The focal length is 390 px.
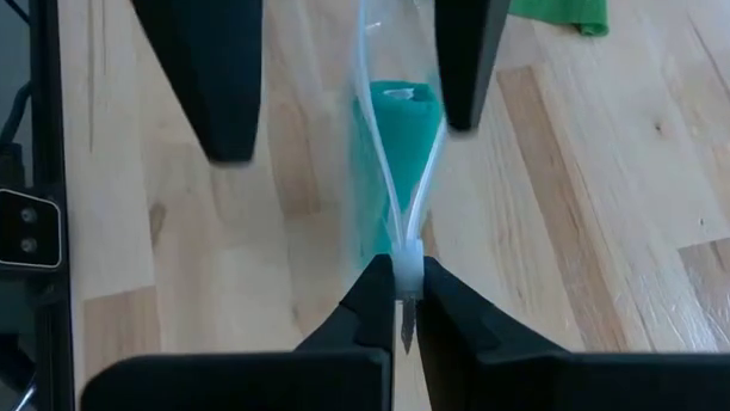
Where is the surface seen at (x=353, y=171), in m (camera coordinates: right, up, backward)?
(-0.008, 0.024, -0.270)

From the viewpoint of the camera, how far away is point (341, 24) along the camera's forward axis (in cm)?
29.8

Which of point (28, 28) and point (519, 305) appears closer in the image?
point (519, 305)

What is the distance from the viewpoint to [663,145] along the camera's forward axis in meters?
0.28

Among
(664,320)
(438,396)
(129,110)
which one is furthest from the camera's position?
(129,110)

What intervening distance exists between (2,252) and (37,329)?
6.3 cm

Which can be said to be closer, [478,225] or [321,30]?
[478,225]

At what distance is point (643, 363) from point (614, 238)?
27.1 cm

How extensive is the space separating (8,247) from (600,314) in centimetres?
35.4

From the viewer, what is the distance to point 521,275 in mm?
255

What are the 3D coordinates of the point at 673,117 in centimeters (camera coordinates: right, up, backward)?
(23.3, 6.6, -28.6)

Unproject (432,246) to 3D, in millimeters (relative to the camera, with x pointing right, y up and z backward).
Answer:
(45, -28, -259)

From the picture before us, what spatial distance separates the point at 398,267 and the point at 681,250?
26.9cm

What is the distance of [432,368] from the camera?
0.08m

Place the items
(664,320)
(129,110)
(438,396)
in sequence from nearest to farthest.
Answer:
(438,396)
(664,320)
(129,110)

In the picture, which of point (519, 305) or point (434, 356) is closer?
point (434, 356)

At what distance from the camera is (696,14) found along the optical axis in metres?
0.31

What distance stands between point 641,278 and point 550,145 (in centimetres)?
10.9

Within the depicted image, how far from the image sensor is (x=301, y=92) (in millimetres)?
284

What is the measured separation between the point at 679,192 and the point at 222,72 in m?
0.32

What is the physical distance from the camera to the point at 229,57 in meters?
0.09

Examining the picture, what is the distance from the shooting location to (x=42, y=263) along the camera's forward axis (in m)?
0.23

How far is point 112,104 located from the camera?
278 mm
